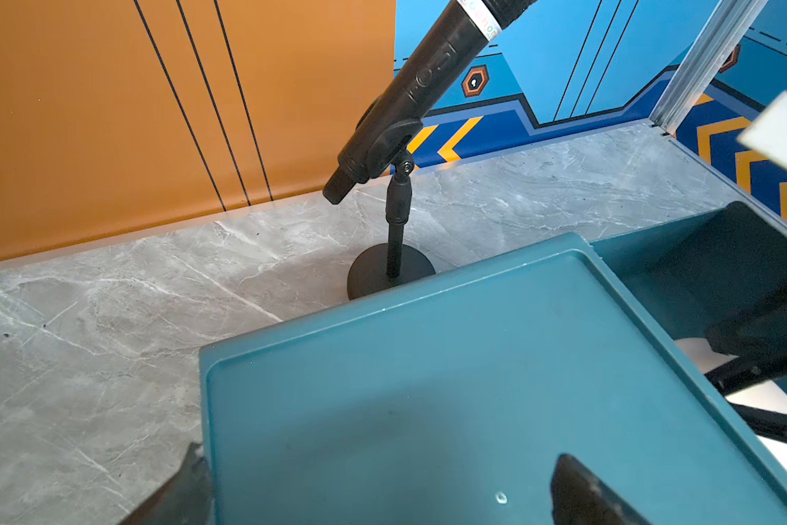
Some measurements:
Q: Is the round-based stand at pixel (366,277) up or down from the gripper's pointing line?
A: down
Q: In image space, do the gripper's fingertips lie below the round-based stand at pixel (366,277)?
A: yes
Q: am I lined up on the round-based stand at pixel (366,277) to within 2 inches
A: no
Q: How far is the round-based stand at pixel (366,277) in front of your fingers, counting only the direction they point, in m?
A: roughly 0.32 meters
